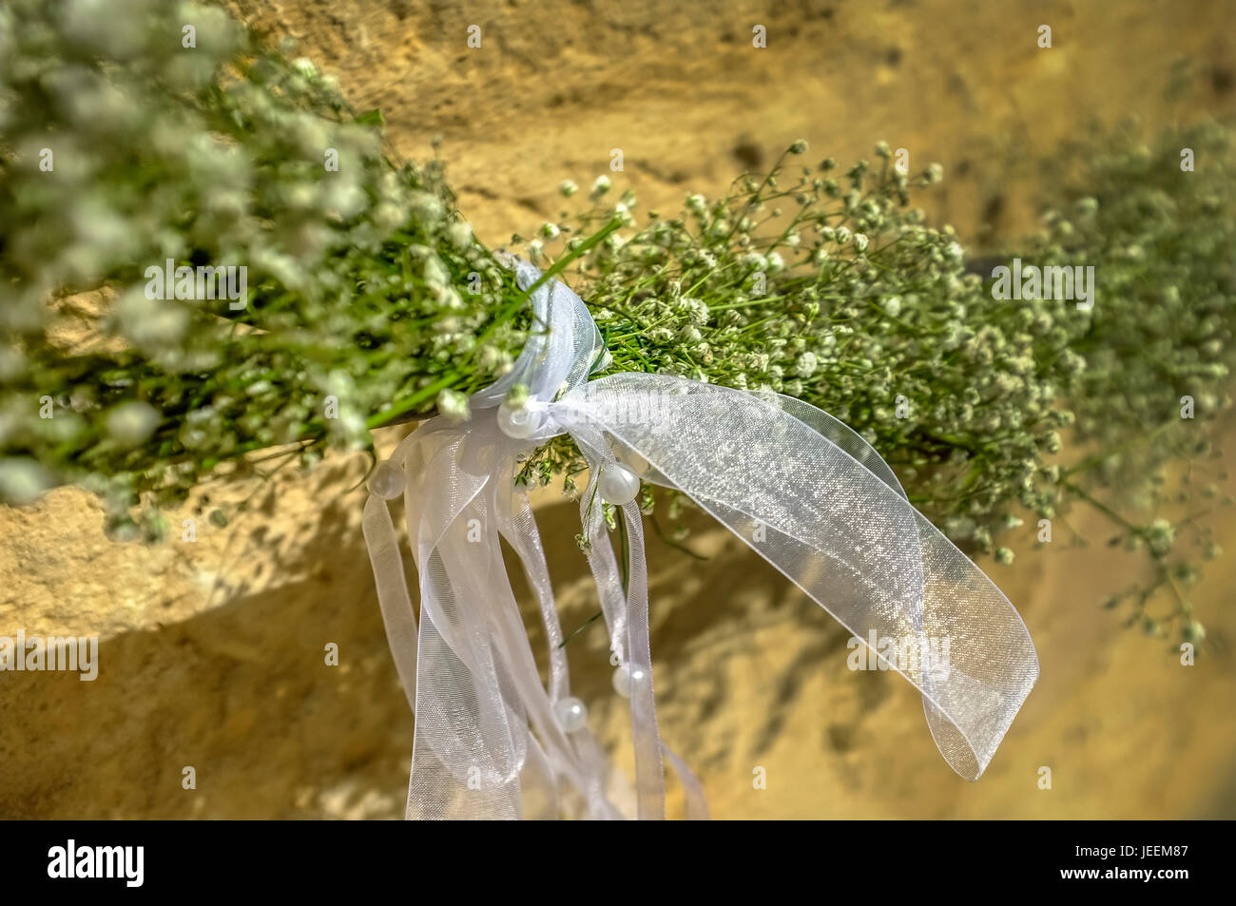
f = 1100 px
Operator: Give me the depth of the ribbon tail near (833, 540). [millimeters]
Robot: Somewhere near 232 mm.
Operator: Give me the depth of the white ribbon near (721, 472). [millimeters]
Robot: Somewhere near 222 mm.
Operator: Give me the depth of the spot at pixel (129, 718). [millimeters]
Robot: Somewhere near 293 mm.
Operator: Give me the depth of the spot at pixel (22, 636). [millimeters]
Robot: Somewhere near 277 mm.
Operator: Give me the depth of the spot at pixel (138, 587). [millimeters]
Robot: Somewhere near 290 mm.
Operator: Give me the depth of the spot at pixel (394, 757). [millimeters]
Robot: Somewhere near 325 mm.
